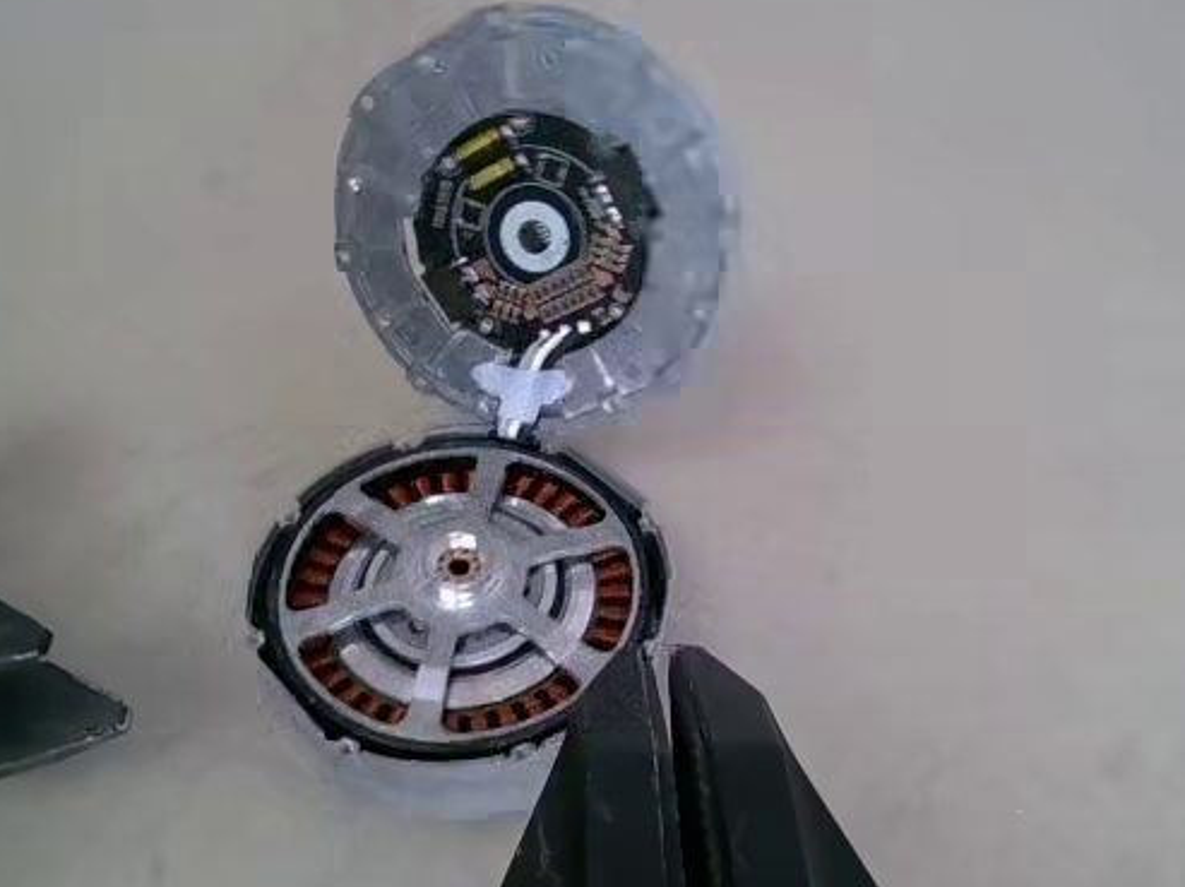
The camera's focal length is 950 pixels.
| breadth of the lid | 8.5cm |
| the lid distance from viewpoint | 20.3cm |
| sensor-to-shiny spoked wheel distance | 20.9cm |
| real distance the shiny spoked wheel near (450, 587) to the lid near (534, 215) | 8.2cm |
